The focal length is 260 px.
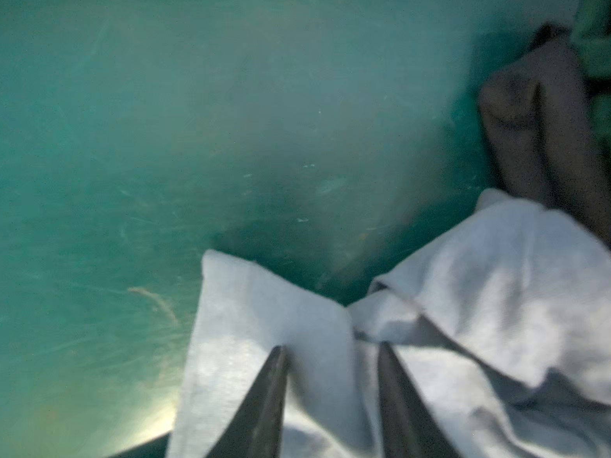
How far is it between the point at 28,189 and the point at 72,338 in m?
0.057

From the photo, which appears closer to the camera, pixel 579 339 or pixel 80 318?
pixel 579 339

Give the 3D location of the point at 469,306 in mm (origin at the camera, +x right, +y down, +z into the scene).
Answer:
(63, 28, 98)

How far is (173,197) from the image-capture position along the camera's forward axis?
11.4 cm

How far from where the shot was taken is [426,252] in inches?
4.37

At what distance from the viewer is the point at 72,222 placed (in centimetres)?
11.0

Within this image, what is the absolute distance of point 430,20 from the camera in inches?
4.78

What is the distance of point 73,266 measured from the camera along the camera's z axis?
0.367ft

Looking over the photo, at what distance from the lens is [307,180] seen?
12.1 cm

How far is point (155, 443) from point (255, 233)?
0.308ft

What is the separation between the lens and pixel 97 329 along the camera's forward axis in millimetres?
115

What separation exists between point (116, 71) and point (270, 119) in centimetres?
6.2

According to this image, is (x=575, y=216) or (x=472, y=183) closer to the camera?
(x=575, y=216)

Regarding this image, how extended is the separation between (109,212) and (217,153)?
48 mm

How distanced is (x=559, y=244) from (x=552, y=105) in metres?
0.058

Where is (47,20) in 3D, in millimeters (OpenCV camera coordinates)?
(-97, -74, 103)

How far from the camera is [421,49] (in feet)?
0.401

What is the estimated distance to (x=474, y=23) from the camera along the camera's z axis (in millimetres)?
125

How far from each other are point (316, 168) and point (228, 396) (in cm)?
9.4

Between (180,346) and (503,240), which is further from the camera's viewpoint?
(180,346)

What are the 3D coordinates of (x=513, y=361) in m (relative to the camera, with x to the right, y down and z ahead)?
(0.077, 0.046, 0.095)
